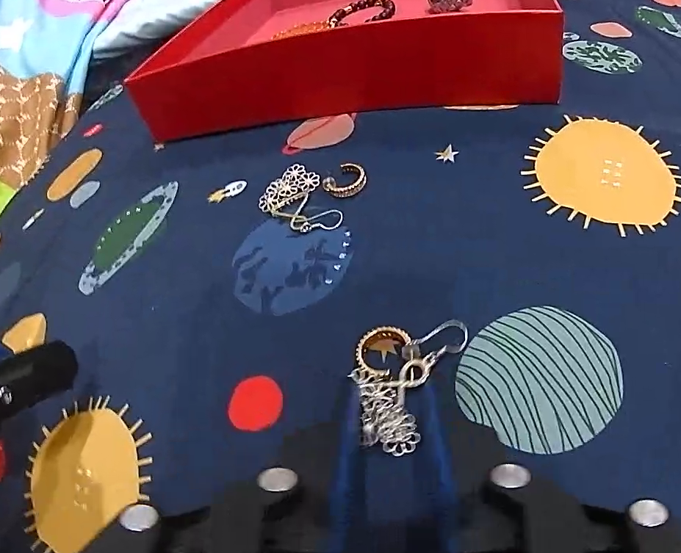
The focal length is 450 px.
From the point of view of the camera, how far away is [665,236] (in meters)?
0.135

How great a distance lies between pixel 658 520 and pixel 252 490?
7.4 centimetres

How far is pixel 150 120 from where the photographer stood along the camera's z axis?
257 mm

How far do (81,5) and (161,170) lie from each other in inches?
19.43

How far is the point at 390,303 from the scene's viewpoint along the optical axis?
151 mm

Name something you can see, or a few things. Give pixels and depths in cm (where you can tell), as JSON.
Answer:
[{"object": "gold hoop", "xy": [347, 182]}, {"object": "silver flower earring", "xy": [290, 195], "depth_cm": 19.9}, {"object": "red tray", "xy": [360, 81], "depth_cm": 21.3}, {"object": "gold ring", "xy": [382, 349]}, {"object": "silver dangling earring", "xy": [389, 423], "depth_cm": 12.4}]

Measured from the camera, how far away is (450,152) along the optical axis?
7.54 inches

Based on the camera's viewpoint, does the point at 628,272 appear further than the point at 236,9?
No

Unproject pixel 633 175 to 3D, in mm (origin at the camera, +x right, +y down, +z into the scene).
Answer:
(119, -43, 156)

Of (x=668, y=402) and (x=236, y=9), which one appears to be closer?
(x=668, y=402)

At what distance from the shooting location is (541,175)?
0.169 meters

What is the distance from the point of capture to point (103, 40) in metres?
0.452

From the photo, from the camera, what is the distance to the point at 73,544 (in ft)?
0.393

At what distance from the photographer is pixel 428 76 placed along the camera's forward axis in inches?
7.93

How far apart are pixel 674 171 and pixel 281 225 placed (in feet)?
0.560

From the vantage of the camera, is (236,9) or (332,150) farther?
(236,9)

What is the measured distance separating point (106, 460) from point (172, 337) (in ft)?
0.178

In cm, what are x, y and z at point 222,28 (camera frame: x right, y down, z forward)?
(-10.1, -20.1, 32.4)
